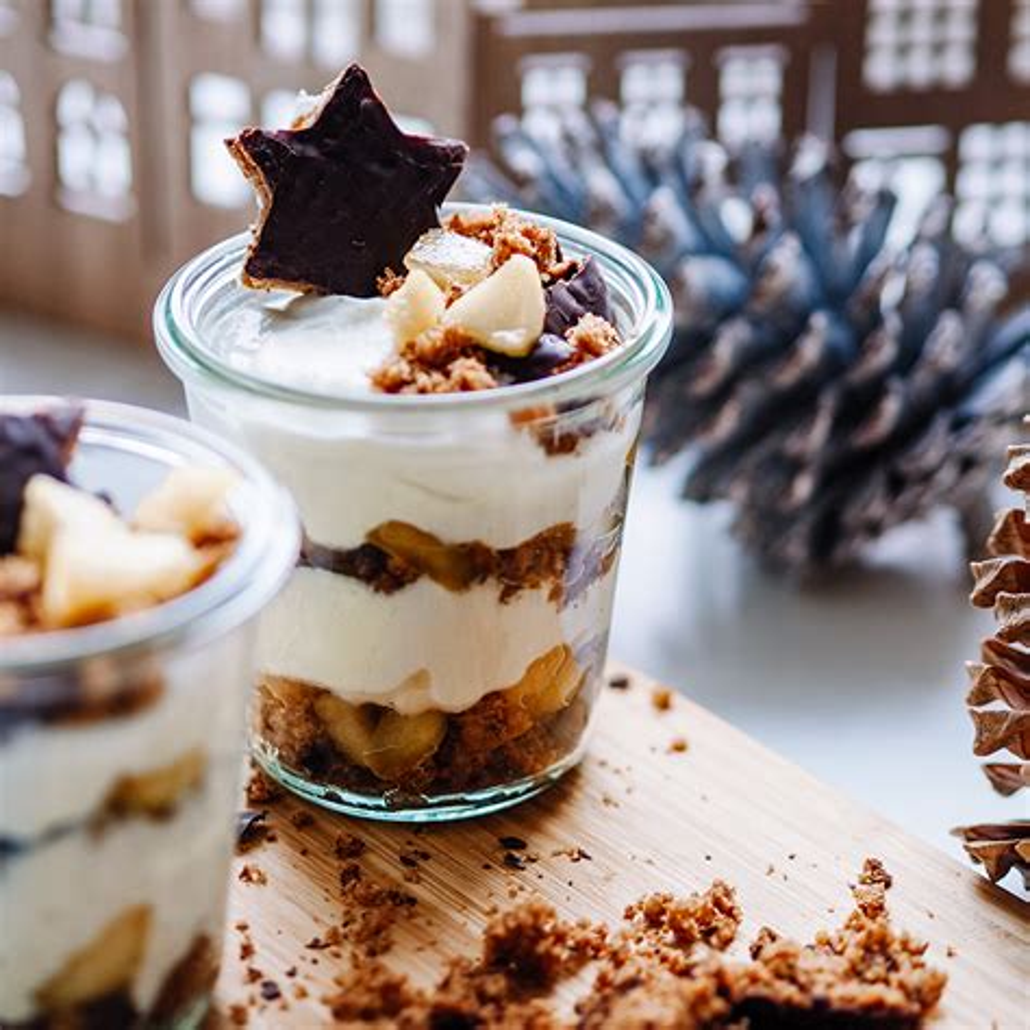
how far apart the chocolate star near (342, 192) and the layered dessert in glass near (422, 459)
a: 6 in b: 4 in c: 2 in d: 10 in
c
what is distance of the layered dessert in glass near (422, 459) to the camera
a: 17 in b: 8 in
a
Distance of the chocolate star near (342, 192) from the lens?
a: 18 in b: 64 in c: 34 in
a
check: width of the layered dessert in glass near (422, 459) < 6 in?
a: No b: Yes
b
